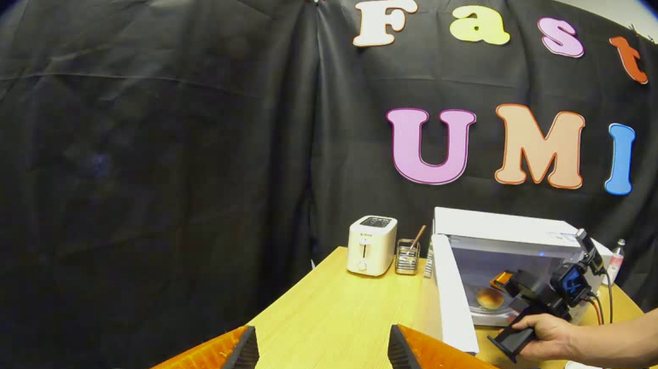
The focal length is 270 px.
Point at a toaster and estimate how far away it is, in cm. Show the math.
Pixel: (371, 245)
Edge pixels: (348, 243), (394, 248)
Size in the image = √((394 − 348)² + (248 − 243)²) = 46 px
True size ≈ 13.5 cm
Distance = focal length × true size / size in the image = 270 × 13.5 / 46 = 79.2 cm
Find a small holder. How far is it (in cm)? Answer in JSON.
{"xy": [408, 256], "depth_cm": 77.9}
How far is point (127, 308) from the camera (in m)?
0.437
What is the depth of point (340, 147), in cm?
100.3
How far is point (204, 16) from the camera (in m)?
0.505
